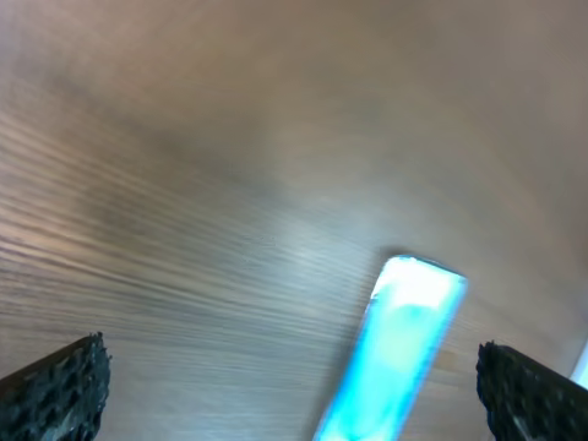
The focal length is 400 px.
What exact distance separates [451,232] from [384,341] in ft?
0.262

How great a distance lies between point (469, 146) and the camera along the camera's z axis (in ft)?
0.754

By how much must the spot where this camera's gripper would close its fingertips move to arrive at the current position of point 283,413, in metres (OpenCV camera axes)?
(-0.006, 0.065, 0.108)

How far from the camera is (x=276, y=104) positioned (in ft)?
0.496

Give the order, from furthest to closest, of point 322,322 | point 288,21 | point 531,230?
point 531,230 → point 322,322 → point 288,21

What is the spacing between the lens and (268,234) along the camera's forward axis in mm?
166

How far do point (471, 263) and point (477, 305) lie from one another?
4.3cm

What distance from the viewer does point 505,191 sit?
268 millimetres

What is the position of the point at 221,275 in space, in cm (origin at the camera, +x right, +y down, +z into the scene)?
(-2.9, 2.2, 15.8)

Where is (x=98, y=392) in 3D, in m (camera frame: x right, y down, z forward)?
(-0.046, 0.040, 0.093)

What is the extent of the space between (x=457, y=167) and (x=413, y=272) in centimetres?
6.7

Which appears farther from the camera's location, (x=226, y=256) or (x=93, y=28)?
(x=226, y=256)

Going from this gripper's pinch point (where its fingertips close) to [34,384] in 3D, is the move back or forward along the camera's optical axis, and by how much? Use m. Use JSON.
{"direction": "back", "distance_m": 0.024}

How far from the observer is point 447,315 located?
0.271 m

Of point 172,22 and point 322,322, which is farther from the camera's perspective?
point 322,322

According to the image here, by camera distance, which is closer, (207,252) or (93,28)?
(93,28)

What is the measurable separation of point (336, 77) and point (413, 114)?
5.3 centimetres

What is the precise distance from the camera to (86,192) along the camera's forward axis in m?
0.123

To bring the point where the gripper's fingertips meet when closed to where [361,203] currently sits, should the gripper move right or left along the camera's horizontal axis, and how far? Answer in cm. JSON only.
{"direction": "right", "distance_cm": 3.2}

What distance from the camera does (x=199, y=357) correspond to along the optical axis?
0.163 meters

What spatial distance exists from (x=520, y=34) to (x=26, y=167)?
254 millimetres

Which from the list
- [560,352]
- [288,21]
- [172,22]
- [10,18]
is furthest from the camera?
[560,352]

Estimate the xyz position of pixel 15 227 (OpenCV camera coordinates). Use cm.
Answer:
(-8.0, 0.2, 11.5)

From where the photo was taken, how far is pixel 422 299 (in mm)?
231

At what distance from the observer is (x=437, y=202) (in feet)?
0.746

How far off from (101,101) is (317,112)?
8.1cm

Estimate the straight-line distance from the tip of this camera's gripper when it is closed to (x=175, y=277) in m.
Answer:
0.070
